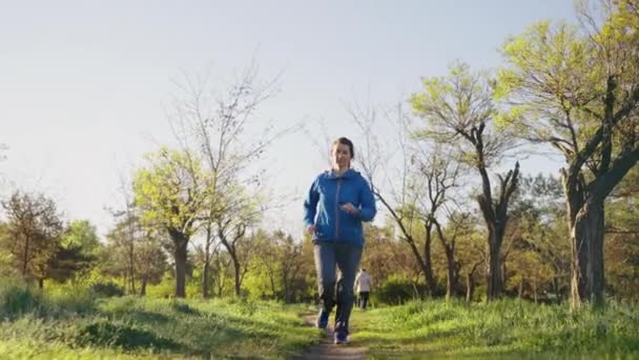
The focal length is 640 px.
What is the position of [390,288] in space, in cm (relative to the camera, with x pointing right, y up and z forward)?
(497, -762, 4459)

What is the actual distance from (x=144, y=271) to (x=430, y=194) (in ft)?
119

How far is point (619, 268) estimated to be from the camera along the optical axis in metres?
45.6

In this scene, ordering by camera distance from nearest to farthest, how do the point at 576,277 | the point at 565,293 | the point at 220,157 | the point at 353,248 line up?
the point at 353,248
the point at 576,277
the point at 220,157
the point at 565,293

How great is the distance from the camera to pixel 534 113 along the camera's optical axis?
1811 centimetres

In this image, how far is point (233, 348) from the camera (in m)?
7.45

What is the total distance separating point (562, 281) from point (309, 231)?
5777cm

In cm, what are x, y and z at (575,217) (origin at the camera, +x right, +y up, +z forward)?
(617, -90, 1535)

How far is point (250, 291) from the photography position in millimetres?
73812

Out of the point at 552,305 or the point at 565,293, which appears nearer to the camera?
the point at 552,305

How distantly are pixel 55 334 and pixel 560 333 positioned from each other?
5.43 m

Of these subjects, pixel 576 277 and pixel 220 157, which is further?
pixel 220 157

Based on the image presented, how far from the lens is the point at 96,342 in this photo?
6098mm

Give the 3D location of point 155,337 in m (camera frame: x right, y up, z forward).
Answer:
(-1.85, -1.76, 7.15)

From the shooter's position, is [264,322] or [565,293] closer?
[264,322]

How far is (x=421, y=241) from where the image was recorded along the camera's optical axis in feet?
173

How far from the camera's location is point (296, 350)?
8414 millimetres

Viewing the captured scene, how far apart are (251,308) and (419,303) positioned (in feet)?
14.8

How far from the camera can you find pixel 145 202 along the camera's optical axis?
2983 centimetres

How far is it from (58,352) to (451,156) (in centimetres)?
2642

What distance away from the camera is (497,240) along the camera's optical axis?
2541 centimetres

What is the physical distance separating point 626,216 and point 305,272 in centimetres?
3980

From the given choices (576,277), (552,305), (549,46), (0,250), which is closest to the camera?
(552,305)
